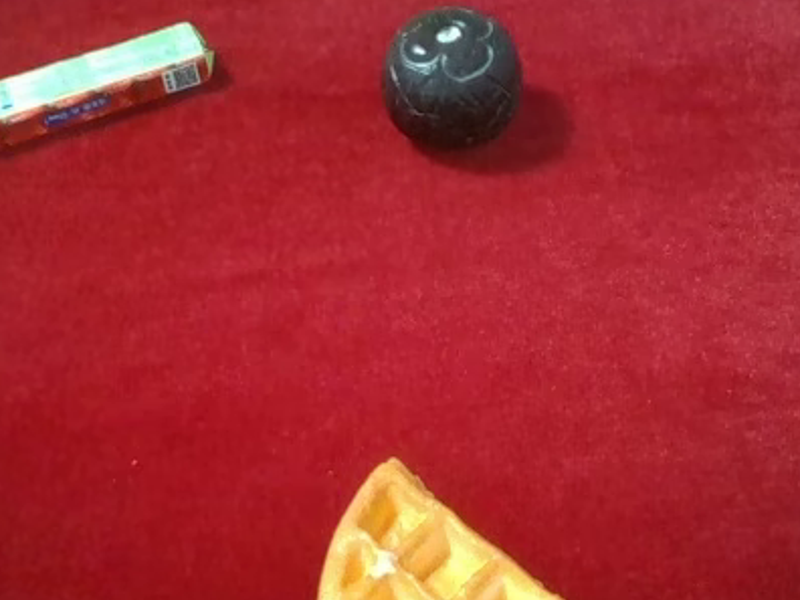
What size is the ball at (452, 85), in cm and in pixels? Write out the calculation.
True size: about 5.9 cm
Endpoints: (452, 7), (452, 148)
Size in pixels = 148 - 7 = 141 px
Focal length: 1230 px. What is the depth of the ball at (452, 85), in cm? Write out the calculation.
Depth = focal length * true size / size in pixels = 1230 * 5.9 / 141 = 51.5 cm
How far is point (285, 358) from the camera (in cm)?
46.6
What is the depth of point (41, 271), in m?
0.50
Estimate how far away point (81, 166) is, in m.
0.54
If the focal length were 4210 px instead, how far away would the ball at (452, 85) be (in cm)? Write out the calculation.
Depth = focal length * true size / size in pixels = 4210 * 5.9 / 141 = 176.2 cm
